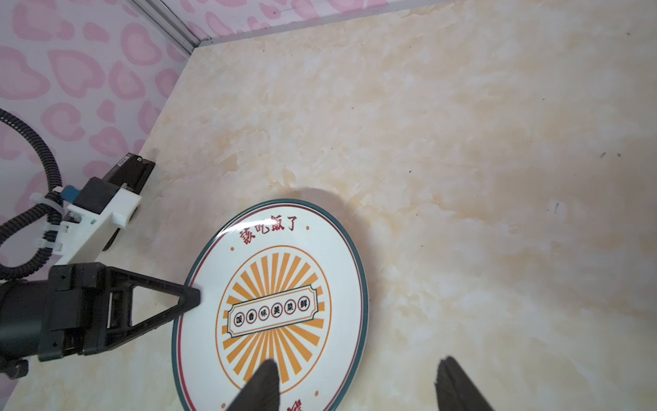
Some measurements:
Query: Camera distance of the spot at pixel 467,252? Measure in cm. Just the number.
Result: 22.2
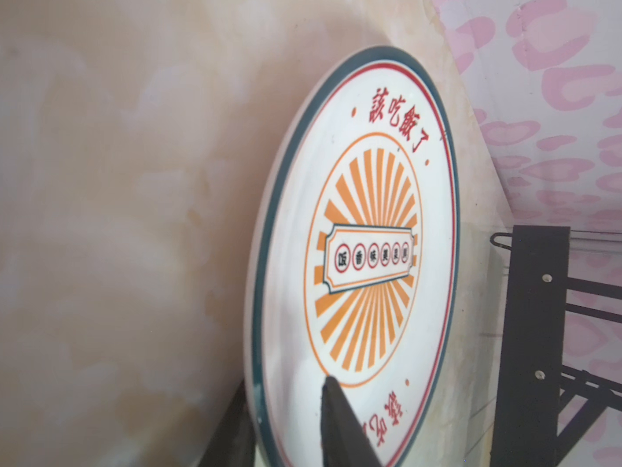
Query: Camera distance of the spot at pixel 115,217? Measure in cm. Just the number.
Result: 6.2
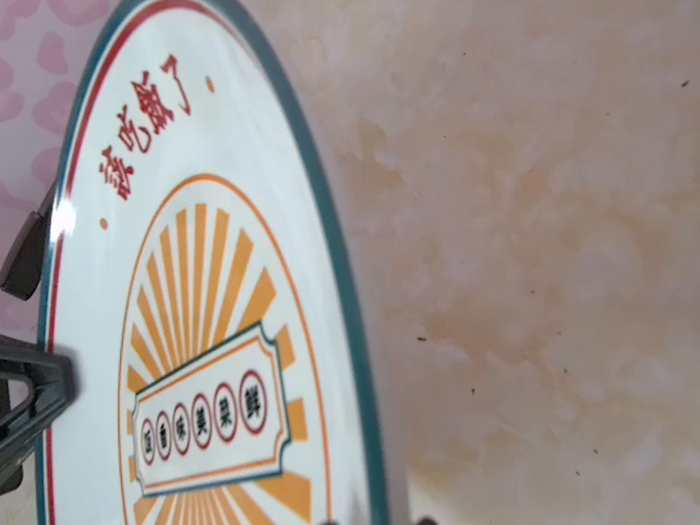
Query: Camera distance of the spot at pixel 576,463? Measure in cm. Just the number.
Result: 19.7
